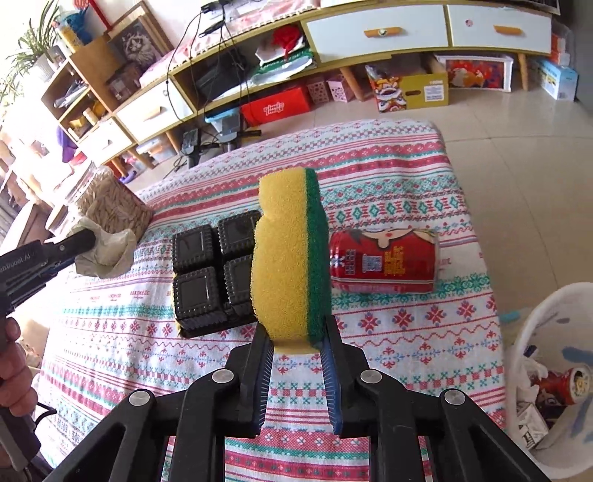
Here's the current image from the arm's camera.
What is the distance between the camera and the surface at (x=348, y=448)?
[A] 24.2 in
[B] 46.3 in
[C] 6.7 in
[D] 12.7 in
C

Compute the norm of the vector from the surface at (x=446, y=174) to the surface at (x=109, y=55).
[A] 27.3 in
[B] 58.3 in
B

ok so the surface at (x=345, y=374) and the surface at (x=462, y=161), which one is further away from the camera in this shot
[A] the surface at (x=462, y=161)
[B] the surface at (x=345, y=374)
A

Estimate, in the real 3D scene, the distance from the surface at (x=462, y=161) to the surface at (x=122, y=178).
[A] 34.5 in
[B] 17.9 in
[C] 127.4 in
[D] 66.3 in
D

